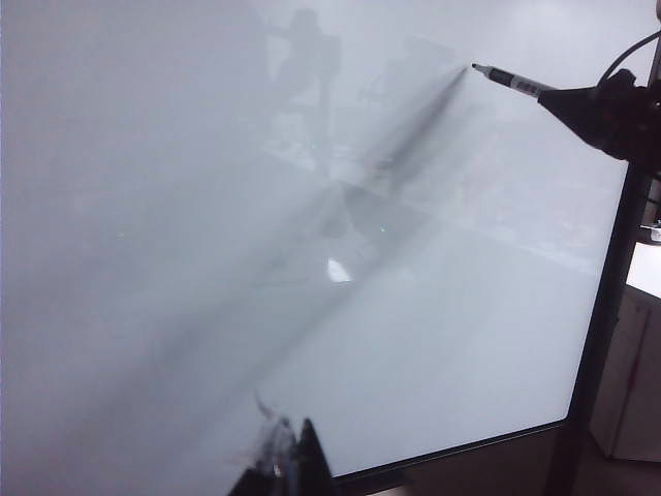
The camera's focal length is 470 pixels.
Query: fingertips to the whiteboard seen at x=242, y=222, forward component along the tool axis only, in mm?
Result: 349 millimeters
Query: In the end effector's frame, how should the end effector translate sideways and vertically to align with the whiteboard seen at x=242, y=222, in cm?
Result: left 9.0 centimeters, then down 12.1 centimeters
